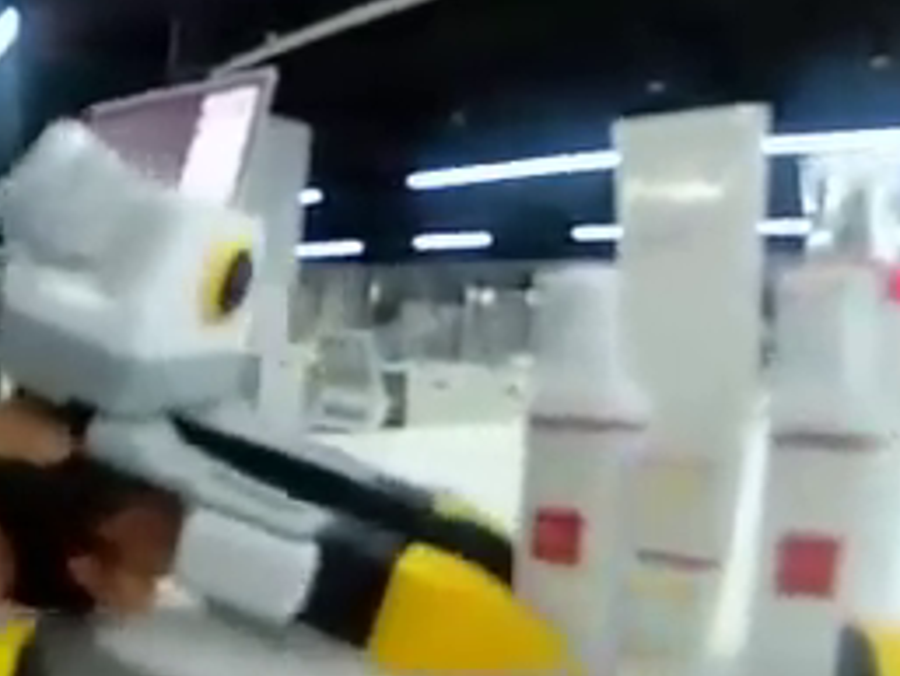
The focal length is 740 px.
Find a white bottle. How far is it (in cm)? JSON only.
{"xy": [590, 404], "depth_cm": 18.1}
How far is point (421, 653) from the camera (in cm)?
16.5
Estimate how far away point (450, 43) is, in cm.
425.9
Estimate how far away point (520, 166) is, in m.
4.947
